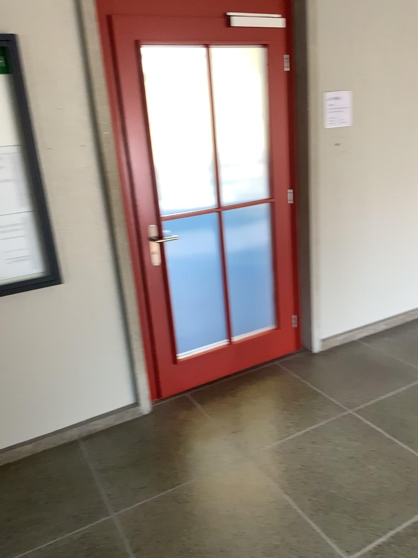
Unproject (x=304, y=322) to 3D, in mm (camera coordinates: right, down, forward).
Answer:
(669, 344, 3213)

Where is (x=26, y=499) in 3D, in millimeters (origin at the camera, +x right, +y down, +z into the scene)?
(-827, 1027, 2111)

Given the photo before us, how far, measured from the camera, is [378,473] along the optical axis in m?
2.09

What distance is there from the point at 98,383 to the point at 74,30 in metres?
1.78

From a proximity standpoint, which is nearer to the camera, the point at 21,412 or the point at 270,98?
the point at 21,412

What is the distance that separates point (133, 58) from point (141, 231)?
0.87 meters

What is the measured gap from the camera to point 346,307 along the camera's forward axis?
337 centimetres

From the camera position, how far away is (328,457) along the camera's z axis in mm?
2211

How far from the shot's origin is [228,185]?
2771mm

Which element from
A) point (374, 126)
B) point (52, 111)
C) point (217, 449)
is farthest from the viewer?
point (374, 126)

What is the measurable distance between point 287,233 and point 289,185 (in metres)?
0.31

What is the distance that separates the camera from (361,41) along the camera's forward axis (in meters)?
2.94

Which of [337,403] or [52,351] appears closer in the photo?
[52,351]

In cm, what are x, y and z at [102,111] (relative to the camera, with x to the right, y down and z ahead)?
(-52, -79, 228)

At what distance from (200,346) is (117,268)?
77 cm

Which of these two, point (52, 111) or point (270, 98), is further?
point (270, 98)

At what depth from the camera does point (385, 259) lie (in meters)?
3.40

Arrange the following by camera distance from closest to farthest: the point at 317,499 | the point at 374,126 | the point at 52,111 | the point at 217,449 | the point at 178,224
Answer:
the point at 317,499 → the point at 52,111 → the point at 217,449 → the point at 178,224 → the point at 374,126

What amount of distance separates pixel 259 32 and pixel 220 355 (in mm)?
1934

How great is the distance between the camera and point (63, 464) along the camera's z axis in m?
2.32

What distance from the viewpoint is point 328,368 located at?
3041mm

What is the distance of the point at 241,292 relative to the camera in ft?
9.77

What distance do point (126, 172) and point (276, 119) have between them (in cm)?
102
